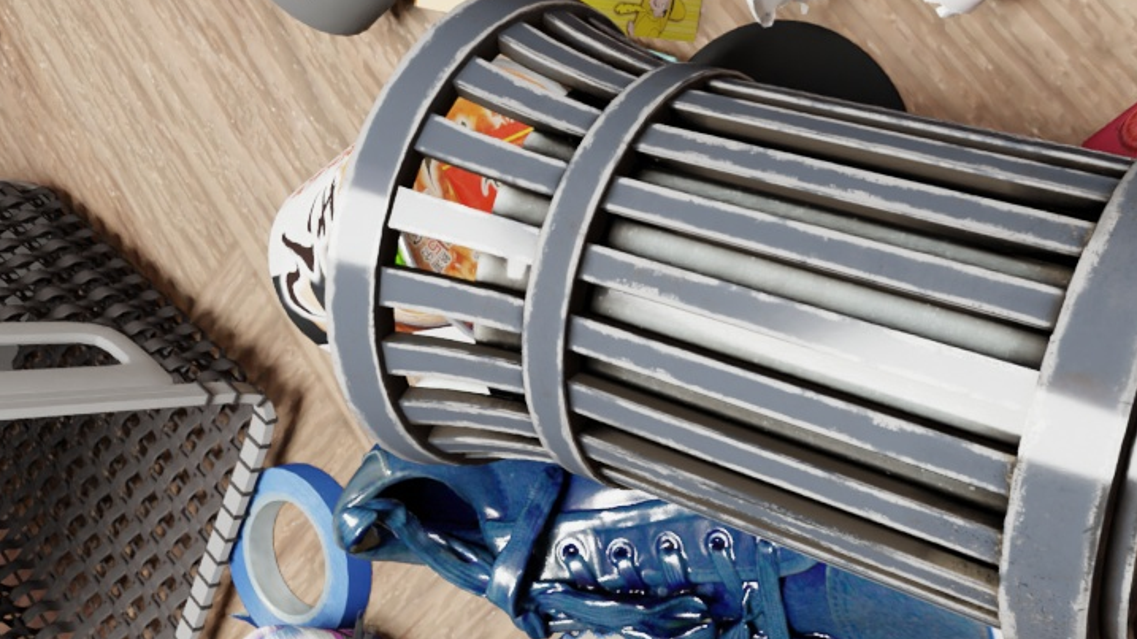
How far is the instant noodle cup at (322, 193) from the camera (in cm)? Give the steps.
Edges: (267, 262), (506, 264)
Actual size ~ 10.2 cm
Size in pixels = sqrt((506 - 267)**2 + (264 - 262)**2) = 239 px
Focal length ~ 1460 px
Depth = focal length * actual size / size in pixels = 1460 * 10.2 / 239 = 62.3 cm
